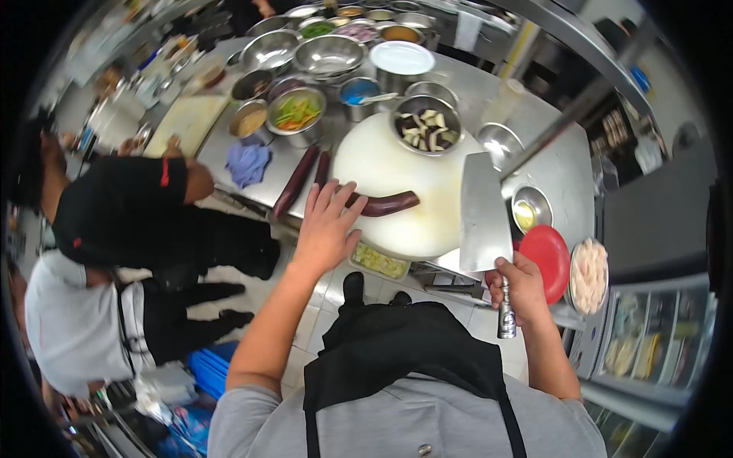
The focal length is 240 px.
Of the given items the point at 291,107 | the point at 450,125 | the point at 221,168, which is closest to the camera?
the point at 450,125

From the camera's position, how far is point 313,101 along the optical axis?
0.529 m

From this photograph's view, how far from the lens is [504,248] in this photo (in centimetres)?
33.0

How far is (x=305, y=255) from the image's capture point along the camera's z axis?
13.65 inches

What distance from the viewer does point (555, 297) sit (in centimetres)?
37.2

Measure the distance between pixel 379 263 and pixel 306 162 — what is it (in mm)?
685

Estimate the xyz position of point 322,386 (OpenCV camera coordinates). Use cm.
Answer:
(-5.2, 17.1, 22.8)

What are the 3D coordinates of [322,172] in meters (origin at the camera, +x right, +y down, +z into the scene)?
(-0.112, -0.165, 0.570)

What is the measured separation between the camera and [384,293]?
4.246 feet

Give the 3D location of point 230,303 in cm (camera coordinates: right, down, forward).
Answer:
(-90.6, 43.5, 132.1)

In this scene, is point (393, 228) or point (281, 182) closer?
point (393, 228)

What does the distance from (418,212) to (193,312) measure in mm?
1740

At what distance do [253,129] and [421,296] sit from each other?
1.161 meters

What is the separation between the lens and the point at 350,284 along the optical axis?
1304mm

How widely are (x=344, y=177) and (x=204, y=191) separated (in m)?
0.318

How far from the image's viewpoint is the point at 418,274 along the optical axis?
125.2 centimetres

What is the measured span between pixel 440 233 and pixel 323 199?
0.763 feet

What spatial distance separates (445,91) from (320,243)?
0.562 m

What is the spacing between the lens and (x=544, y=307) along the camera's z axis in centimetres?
24.8

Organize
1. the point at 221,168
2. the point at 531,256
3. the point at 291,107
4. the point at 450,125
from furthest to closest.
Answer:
the point at 221,168
the point at 291,107
the point at 450,125
the point at 531,256

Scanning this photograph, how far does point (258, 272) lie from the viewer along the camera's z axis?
125.0 cm

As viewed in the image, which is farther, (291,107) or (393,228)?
(291,107)
